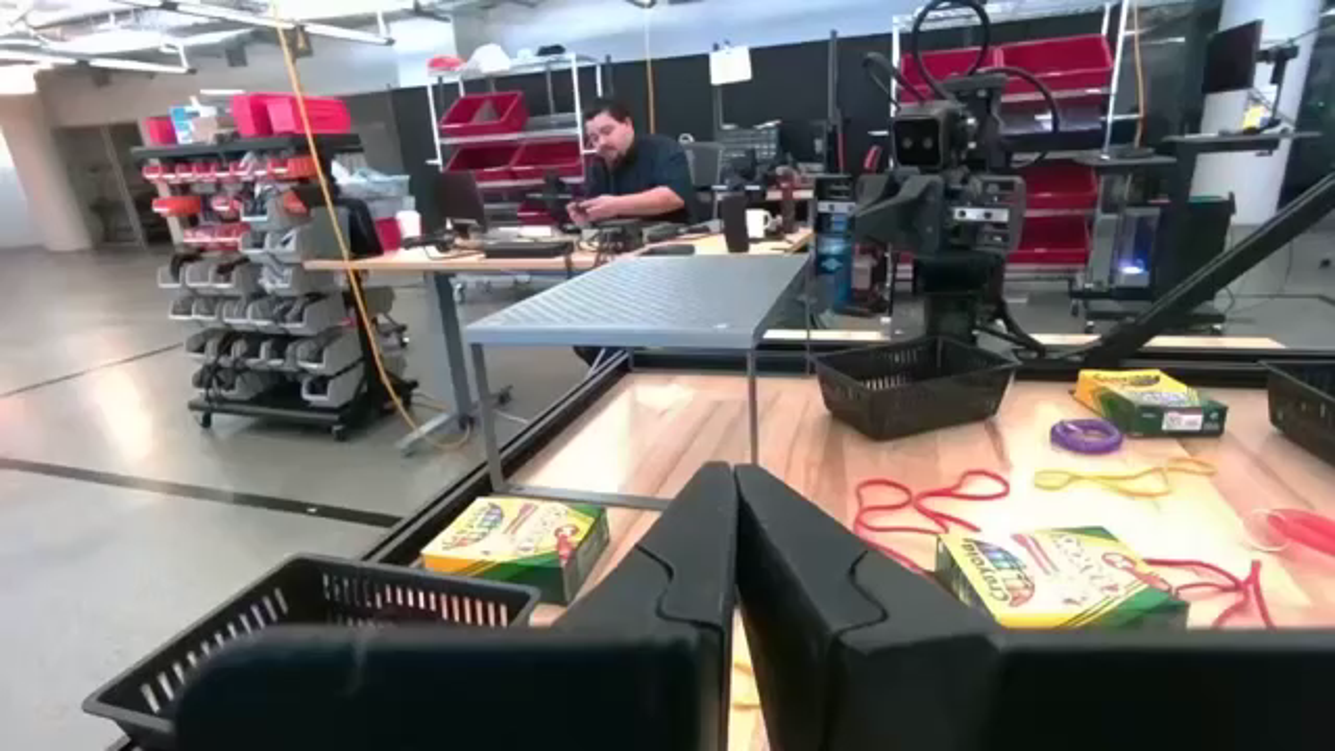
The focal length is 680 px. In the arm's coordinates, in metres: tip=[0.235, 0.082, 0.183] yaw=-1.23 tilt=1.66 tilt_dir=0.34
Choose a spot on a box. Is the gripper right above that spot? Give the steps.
Box: at (522, 541)
Going straight down, the gripper lands: below the picture
Error right in the picture: about -0.120 m
Error up in the picture: about 0.276 m
Picture right, in the arm's axes = (cos(yaw), sin(yaw)) = (cos(-1.23), sin(-1.23)) = (0.334, -0.942)
Picture up, in the arm's axes = (-sin(yaw), cos(yaw)) = (0.942, 0.334)
Move = error right * picture right + error up * picture up = -0.120 * (0.334, -0.942) + 0.276 * (0.942, 0.334) = (0.220, 0.205) m
New position = tip + move = (0.235, 0.082) + (0.220, 0.205) = (0.455, 0.287) m
Length of the move = sqrt(0.220^2 + 0.205^2) = 0.301 m
Lined up (within 0.02 m)? 0.301 >= 0.02, so no
